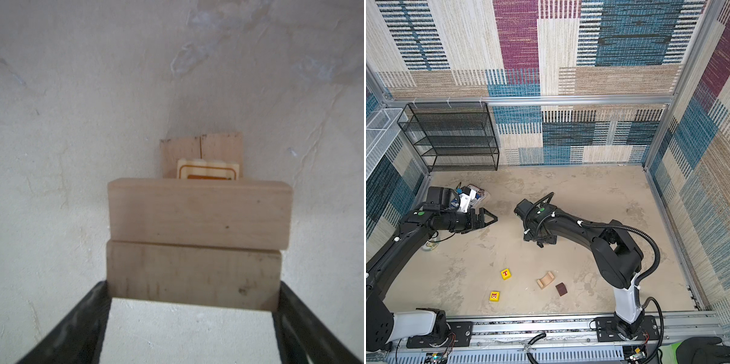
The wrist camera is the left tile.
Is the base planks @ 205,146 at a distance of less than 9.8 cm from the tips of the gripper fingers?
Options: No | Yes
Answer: Yes
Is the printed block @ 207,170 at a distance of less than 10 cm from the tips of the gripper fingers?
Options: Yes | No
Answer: Yes
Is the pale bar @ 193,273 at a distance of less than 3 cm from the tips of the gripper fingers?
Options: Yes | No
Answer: Yes
